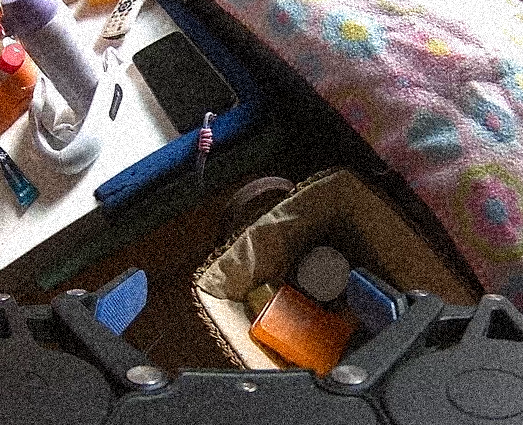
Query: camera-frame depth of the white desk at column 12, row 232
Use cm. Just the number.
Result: 33.3
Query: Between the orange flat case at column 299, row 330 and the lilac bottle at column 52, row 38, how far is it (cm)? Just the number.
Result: 36.7
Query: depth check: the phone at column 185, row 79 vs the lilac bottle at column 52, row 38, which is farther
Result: phone
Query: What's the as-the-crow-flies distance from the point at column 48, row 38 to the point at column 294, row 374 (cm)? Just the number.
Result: 34.8
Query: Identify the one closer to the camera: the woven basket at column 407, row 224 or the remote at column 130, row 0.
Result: woven basket
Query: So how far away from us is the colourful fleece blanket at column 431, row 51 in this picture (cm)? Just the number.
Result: 25.8
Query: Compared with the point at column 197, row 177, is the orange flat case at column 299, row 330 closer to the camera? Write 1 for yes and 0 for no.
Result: 1
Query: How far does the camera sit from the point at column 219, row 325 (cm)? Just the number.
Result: 26.3
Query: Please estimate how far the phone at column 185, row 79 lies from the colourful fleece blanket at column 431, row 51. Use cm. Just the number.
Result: 26.8
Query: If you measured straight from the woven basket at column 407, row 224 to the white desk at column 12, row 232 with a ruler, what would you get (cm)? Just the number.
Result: 42.1
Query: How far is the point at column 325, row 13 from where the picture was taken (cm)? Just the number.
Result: 30.1
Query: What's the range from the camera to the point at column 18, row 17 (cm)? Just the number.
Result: 22.2
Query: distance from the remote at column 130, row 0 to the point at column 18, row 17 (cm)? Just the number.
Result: 24.3
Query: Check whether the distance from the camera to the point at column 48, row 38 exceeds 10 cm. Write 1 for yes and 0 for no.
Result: 1
